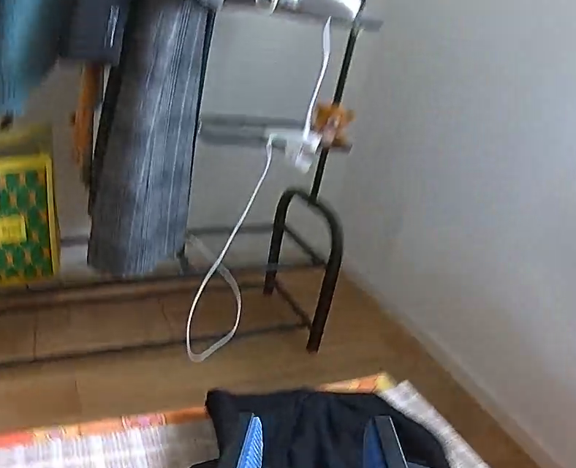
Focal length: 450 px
* **the spot at pixel x=533, y=40 depth (from camera):** 93 centimetres
* **depth at the spot at pixel x=120, y=336:** 107 centimetres
* **distance from camera to the spot at pixel x=176, y=392:** 96 centimetres
* **the spot at pixel x=49, y=23 vs the spot at pixel x=391, y=58 closest:** the spot at pixel x=49, y=23
* **viewer distance to the spot at pixel x=440, y=164:** 125 centimetres
* **the spot at pixel x=414, y=215 distance from lens:** 135 centimetres
